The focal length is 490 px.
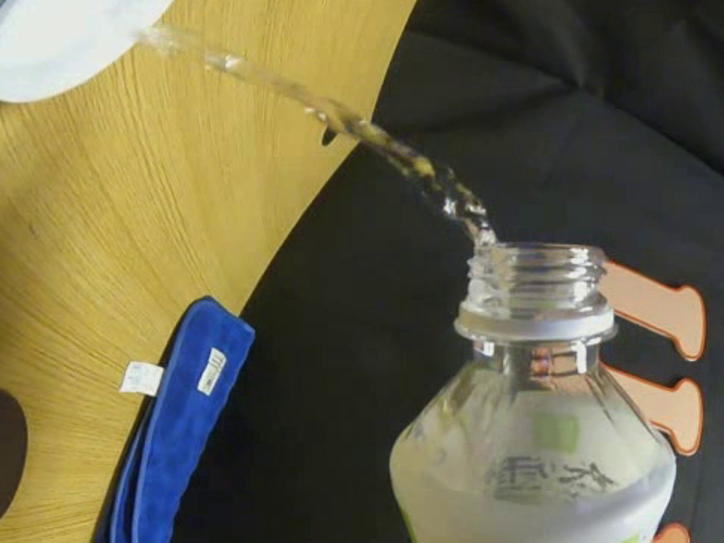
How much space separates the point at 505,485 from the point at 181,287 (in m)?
0.43

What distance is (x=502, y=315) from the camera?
8.0 centimetres

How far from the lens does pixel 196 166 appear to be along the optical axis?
378 mm

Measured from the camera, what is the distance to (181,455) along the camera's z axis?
1.509 feet

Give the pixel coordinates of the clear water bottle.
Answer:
[530,524]

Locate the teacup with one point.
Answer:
(81,3)

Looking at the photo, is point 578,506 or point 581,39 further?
point 581,39

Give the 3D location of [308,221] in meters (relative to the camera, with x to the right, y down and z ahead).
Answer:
(-0.077, -0.080, 0.667)

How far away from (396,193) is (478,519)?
0.65 metres

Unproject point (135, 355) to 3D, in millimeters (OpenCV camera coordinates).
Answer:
(-206, 68, 387)

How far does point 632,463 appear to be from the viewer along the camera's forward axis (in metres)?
0.07

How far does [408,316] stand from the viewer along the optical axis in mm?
594

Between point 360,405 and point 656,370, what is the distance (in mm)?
431

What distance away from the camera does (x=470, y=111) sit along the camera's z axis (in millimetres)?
737

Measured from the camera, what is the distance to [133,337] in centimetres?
38.2

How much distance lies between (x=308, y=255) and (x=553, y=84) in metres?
0.53

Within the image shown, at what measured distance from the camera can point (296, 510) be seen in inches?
18.40

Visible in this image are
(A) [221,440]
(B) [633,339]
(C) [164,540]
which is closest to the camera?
(C) [164,540]

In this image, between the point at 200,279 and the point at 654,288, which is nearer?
the point at 200,279
